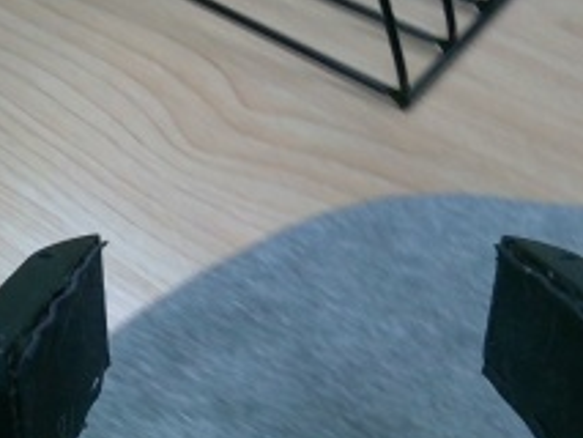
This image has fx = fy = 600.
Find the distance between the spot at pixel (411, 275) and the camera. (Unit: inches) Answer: 7 in
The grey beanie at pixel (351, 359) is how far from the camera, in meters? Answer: 0.15 m
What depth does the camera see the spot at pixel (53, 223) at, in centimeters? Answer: 18 cm
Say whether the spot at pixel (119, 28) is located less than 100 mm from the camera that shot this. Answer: No
